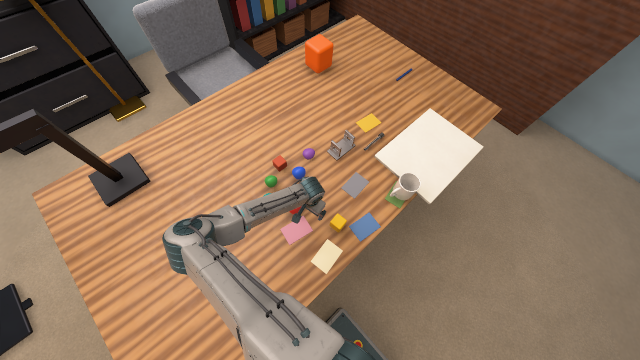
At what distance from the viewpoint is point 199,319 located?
0.89 m

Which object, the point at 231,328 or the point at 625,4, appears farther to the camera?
the point at 625,4

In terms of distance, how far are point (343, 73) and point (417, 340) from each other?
5.410 ft

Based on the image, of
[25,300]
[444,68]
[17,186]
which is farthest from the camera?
[444,68]

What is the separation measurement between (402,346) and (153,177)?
5.364 feet

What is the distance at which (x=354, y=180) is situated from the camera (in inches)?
45.60

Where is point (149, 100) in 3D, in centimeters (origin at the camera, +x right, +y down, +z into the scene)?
(-152.2, -71.0, 227.5)

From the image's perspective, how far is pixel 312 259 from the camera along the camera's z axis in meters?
0.99

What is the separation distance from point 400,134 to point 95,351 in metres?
2.06

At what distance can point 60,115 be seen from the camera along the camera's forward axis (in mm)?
1943

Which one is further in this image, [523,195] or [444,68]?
[444,68]

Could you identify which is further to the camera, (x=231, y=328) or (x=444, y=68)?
(x=444, y=68)

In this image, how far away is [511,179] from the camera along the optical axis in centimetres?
207.8

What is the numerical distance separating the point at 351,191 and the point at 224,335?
71.9 cm

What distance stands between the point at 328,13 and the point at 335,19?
6.34 inches

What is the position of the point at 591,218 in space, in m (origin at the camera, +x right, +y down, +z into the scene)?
(2.081, 0.295, 1.954)

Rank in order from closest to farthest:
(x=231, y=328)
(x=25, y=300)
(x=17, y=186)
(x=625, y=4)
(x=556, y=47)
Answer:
(x=231, y=328) < (x=625, y=4) < (x=25, y=300) < (x=556, y=47) < (x=17, y=186)

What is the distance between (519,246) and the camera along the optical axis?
182.9 centimetres

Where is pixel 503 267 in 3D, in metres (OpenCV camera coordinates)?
(1.265, 0.603, 1.757)

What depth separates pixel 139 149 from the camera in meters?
1.18

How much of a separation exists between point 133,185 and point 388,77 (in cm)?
139.2

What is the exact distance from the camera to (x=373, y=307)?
1.61 metres

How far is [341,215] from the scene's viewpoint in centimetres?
108.5
